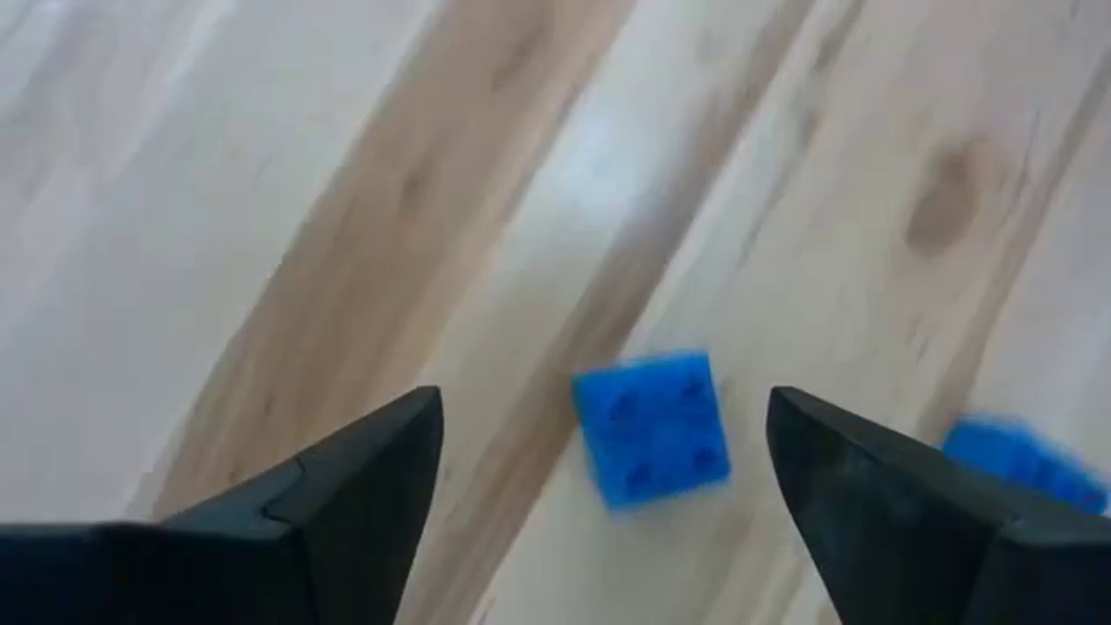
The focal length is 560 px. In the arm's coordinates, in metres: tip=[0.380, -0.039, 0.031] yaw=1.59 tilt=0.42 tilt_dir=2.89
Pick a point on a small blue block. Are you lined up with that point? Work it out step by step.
Small blue block: at (651, 426)
Going straight down, the gripper lands at: (589, 403)
Gap right in the picture ≈ 0.015 m
Gap up in the picture ≈ -0.005 m
Picture right, in the arm's axes = (cos(yaw), sin(yaw)) = (cos(1.59), sin(1.59)) = (-0.019, 1.000)
Picture up, in the arm's axes = (-sin(yaw), cos(yaw)) = (-1.000, -0.019)
Move = gap right × picture right + gap up × picture up = 0.015 × (-0.019, 1.000) + (-0.005) × (-1.000, -0.019) = (0.005, 0.015) m
New position = tip + move = (0.380, -0.039) + (0.005, 0.015) = (0.385, -0.024) m
Distance to move = √(0.005² + 0.015²) = 0.016 m
Lined up (within 0.02 m)? 0.016 < 0.02, so yes
